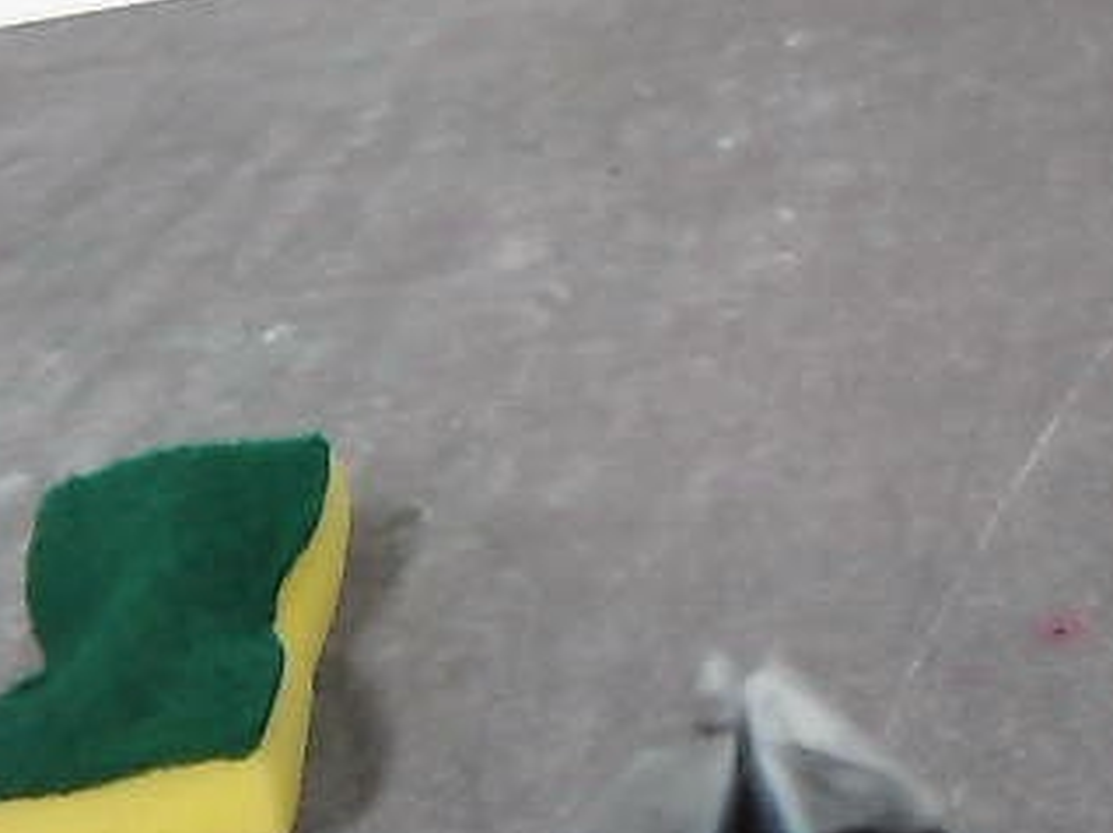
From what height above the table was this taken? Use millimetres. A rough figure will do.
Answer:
Approx. 214 mm
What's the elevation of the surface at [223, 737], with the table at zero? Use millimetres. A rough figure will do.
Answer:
Approx. 30 mm
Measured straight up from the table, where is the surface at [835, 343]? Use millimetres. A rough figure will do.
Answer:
Approx. 0 mm
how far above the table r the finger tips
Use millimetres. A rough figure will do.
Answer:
Approx. 120 mm
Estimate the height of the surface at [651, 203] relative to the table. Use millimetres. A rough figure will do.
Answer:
Approx. 0 mm
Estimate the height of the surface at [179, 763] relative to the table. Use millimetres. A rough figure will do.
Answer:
Approx. 30 mm
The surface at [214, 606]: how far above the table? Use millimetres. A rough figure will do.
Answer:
Approx. 30 mm
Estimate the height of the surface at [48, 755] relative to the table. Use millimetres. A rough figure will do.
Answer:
Approx. 34 mm
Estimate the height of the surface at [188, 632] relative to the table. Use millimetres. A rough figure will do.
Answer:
Approx. 32 mm
